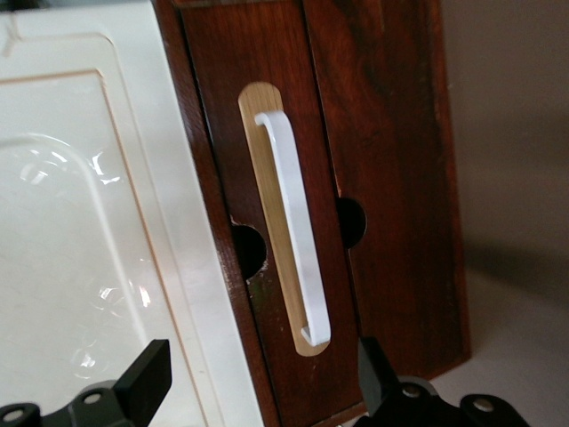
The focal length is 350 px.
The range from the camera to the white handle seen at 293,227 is 22 cm.
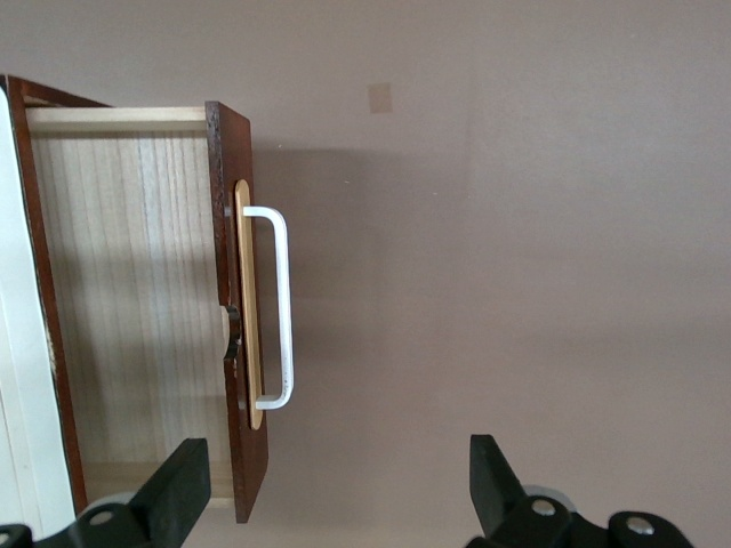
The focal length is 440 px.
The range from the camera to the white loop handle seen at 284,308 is 34 cm.
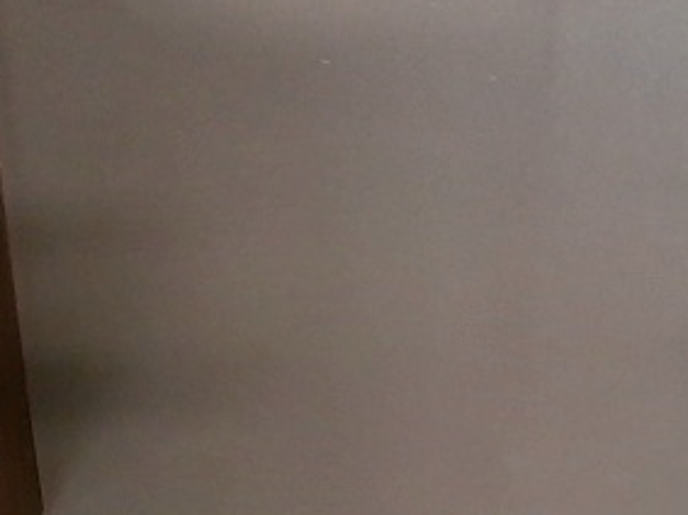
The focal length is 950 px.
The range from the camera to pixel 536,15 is 53 cm.
